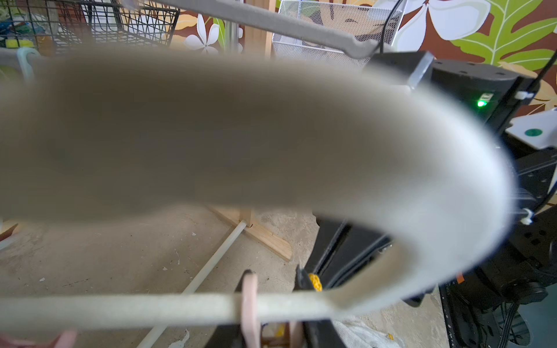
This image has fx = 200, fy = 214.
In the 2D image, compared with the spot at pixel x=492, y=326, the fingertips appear higher.
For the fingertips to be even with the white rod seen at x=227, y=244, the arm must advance 8.1 inches.
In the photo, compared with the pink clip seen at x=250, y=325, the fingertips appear higher.
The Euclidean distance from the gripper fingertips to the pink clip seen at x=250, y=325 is 1.4 inches.
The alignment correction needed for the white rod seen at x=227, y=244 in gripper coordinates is 3.6 inches left and 7.6 inches down.
